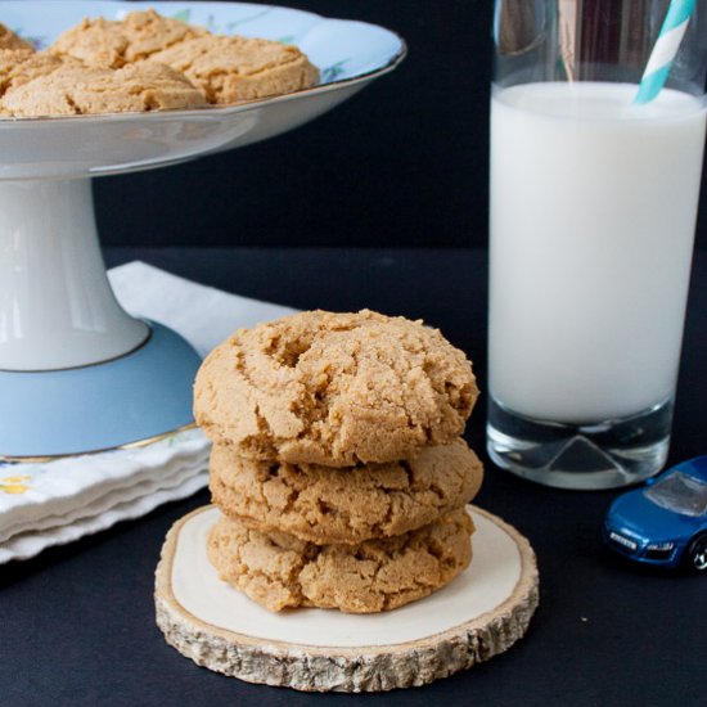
**Compute the real length of the bottom cookie in stack seen at (342, 527). [centimetres]**
7.4 cm

**Whats the length of the birch wood slice seen at (343, 635)
[centimetres]**
10.5 cm

